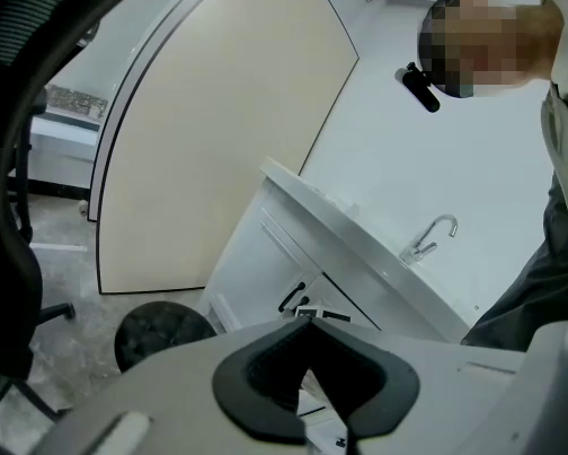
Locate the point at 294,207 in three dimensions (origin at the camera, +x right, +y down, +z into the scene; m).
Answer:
(0.029, -0.057, 0.468)

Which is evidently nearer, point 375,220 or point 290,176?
point 290,176

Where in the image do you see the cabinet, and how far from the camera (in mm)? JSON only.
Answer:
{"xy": [267, 261], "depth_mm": 515}

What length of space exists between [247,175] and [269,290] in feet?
1.844

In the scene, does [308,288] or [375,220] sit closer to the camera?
[308,288]

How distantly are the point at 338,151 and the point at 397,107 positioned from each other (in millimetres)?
418

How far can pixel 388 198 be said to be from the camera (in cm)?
70.4

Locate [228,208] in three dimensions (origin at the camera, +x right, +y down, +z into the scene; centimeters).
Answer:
(-27.4, -9.4, 82.5)

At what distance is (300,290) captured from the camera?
17.11 inches

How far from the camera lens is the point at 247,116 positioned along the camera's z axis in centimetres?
67.7

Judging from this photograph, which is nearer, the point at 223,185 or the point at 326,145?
the point at 223,185

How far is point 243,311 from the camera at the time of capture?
0.563 m

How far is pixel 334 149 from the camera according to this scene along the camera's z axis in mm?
912

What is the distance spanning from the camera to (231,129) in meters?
0.664

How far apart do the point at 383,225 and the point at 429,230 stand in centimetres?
21.4

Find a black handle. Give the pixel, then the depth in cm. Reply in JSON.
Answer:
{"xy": [291, 296], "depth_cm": 44.0}

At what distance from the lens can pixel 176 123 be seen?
524 mm

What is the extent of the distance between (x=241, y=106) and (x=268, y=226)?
0.536m

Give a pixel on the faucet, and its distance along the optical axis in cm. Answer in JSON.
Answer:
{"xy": [414, 252], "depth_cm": 54.2}

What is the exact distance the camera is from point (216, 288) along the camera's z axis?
668 mm
